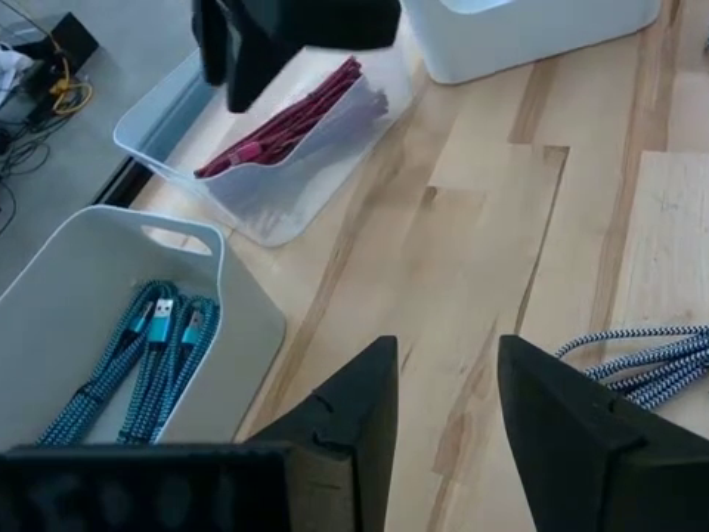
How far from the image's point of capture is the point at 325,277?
12.57 inches

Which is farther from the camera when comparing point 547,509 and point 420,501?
point 420,501

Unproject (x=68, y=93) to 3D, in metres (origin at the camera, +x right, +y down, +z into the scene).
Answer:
(-1.543, -0.935, 2.764)

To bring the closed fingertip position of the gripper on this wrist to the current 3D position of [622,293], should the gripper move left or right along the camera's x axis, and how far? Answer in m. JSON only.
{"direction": "right", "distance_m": 0.119}

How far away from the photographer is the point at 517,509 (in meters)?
0.20

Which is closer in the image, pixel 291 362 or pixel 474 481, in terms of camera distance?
pixel 474 481

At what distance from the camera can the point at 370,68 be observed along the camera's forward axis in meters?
0.37

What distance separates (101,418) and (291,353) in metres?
0.13

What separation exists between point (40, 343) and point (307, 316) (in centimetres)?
16.2

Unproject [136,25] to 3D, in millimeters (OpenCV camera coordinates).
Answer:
(-1298, -1442, 3015)

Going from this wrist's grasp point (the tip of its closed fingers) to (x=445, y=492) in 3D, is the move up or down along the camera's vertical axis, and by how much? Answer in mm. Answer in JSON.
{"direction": "down", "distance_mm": 87}

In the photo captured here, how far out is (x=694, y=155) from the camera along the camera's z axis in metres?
0.26

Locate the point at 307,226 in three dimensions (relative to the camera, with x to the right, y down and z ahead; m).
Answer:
(-0.033, -0.028, 0.351)

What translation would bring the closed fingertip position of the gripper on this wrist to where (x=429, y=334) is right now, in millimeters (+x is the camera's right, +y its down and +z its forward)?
(21, 19, 160)

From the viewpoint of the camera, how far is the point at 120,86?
8.682ft

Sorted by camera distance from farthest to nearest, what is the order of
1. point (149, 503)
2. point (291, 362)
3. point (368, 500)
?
1. point (291, 362)
2. point (368, 500)
3. point (149, 503)

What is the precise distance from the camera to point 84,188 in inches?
87.46

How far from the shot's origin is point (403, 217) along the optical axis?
322 millimetres

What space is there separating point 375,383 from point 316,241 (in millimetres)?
264

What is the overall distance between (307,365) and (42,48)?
127.06 inches

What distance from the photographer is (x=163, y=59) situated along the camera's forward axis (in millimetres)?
2648

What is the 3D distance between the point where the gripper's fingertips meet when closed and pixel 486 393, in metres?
0.14

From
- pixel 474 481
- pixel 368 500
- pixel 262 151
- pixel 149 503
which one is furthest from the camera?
pixel 262 151

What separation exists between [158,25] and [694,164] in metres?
3.25

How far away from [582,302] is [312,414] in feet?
0.71

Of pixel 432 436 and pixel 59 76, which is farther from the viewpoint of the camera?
pixel 59 76

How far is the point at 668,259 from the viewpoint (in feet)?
0.78
